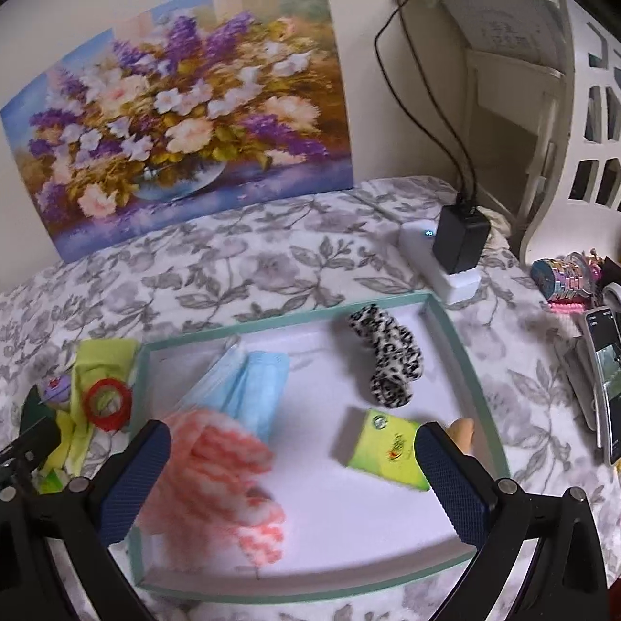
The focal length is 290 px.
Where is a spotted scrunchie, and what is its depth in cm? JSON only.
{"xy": [397, 352], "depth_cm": 20.4}
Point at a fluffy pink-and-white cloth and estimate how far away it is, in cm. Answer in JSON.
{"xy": [206, 503], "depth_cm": 14.2}
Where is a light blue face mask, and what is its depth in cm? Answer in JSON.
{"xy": [243, 387], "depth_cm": 22.2}
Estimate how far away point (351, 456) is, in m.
0.195
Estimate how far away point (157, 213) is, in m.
0.444
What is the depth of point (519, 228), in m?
0.343
